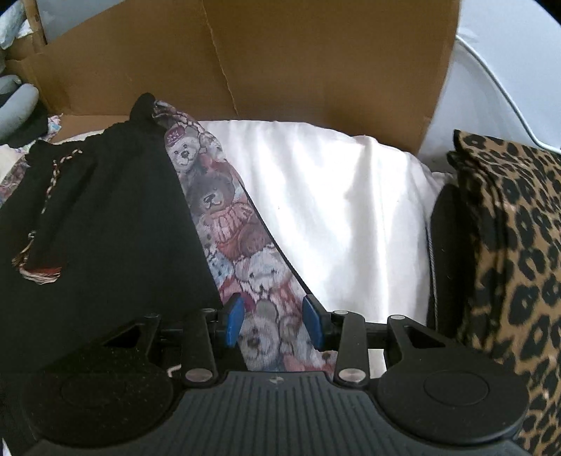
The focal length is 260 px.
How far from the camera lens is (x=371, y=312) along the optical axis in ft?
0.548

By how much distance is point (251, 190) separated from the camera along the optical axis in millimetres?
234

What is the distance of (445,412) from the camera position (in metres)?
0.037

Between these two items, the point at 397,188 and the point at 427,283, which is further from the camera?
the point at 397,188

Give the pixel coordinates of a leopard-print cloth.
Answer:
(508, 263)

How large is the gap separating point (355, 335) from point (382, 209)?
15.1cm

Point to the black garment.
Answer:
(105, 228)

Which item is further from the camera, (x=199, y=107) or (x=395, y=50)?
(x=199, y=107)

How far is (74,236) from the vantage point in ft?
0.601

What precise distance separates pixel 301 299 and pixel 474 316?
11.4 cm

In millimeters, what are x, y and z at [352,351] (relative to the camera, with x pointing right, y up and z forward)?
(21, -34, 68)

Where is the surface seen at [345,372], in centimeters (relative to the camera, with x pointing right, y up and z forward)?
(1.7, -3.5, 5.8)

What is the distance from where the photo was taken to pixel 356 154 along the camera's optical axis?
236 millimetres

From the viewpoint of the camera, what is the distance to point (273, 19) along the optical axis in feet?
0.617

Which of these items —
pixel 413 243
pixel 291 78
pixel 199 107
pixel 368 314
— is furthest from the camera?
pixel 199 107

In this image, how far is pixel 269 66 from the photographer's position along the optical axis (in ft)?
0.801

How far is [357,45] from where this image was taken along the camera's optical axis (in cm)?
18.9

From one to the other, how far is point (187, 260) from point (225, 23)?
0.244 metres

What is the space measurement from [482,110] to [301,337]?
28.7cm
